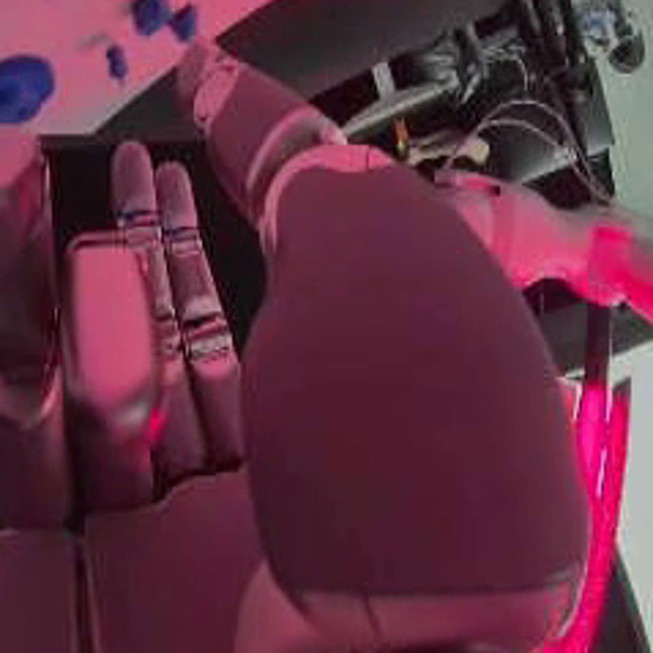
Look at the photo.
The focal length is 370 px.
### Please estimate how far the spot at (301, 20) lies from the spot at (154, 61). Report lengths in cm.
15.8 centimetres

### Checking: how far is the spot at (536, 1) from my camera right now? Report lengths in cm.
47.3 centimetres

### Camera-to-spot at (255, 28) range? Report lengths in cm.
29.0 centimetres

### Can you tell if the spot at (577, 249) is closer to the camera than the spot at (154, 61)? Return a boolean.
false

